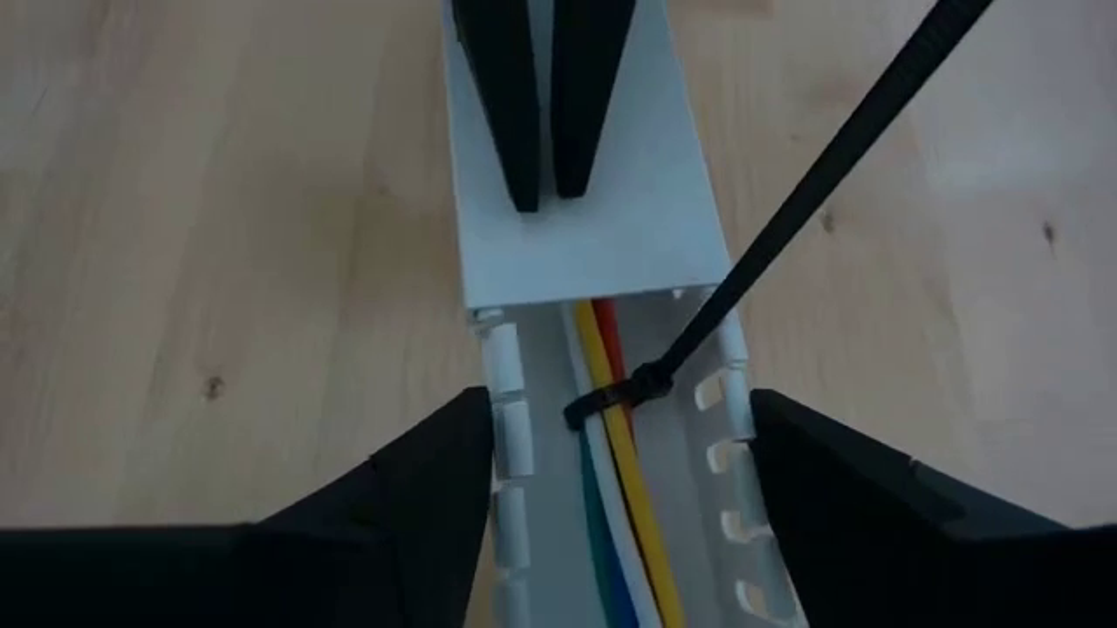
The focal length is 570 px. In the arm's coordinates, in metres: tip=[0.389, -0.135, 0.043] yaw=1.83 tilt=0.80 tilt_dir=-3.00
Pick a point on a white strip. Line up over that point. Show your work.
White strip: pixel (596, 428)
Going straight down, the gripper lands at: (606, 427)
Error right in the image: about -0.002 m
Error up in the image: about 0.000 m
Image right, in the arm's axes = (cos(yaw), sin(yaw)) = (cos(1.83), sin(1.83)) = (-0.256, 0.967)
Image up, in the arm's axes = (-sin(yaw), cos(yaw)) = (-0.967, -0.256)
Move = error right * image right + error up * image up = -0.002 * (-0.256, 0.967) + 0.000 * (-0.967, -0.256) = (0.001, -0.002) m
Target = tip + move = (0.389, -0.135) + (0.001, -0.002) = (0.390, -0.137) m
Distance to move = sqrt(0.001^2 + (-0.002)^2) = 0.002 m
Lined up already (within 0.02 m)? 0.002 < 0.02, so yes
